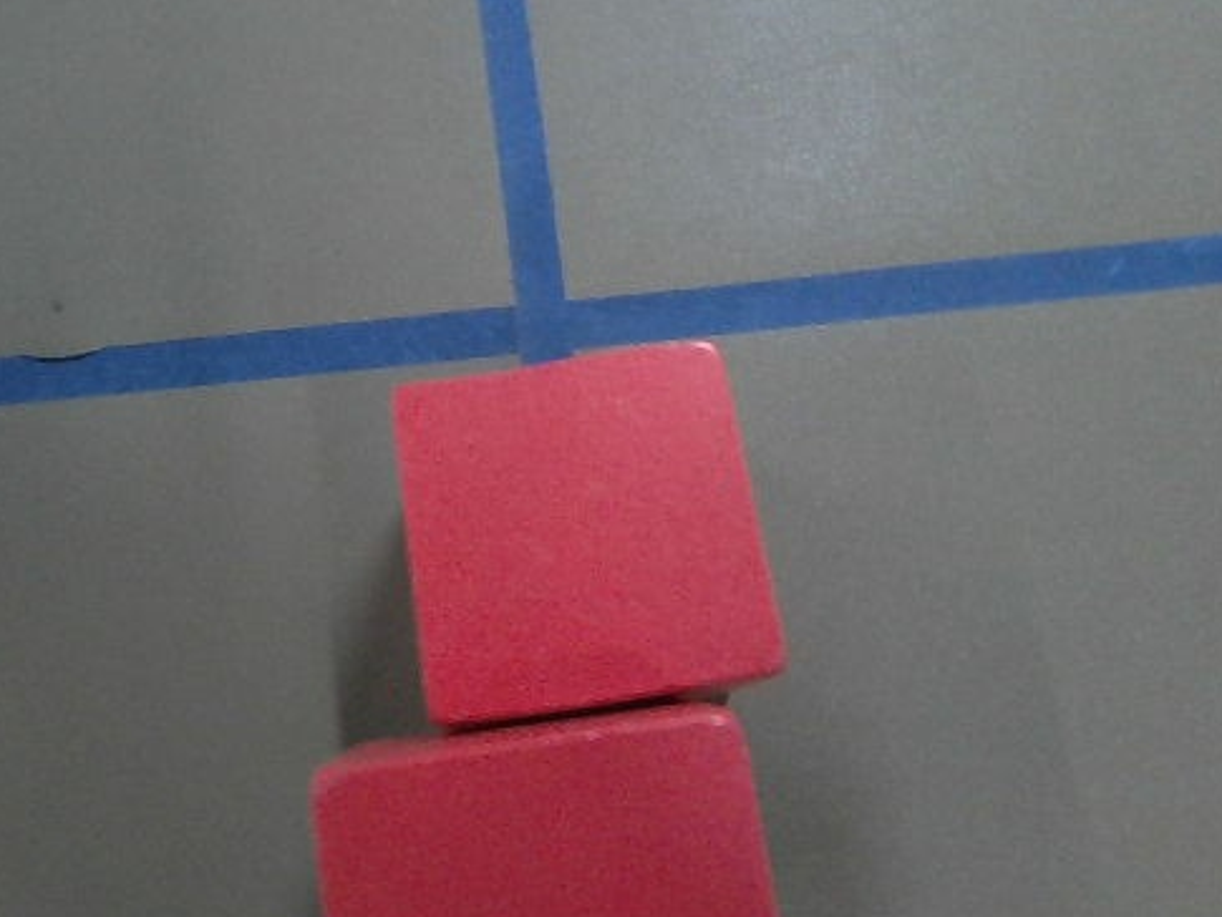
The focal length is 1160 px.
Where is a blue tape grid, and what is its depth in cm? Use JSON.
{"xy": [545, 321], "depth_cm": 22.9}
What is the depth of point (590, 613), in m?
0.165
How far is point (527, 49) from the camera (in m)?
0.245
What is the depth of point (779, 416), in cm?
22.1
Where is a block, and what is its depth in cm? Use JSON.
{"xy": [578, 497], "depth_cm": 17.0}
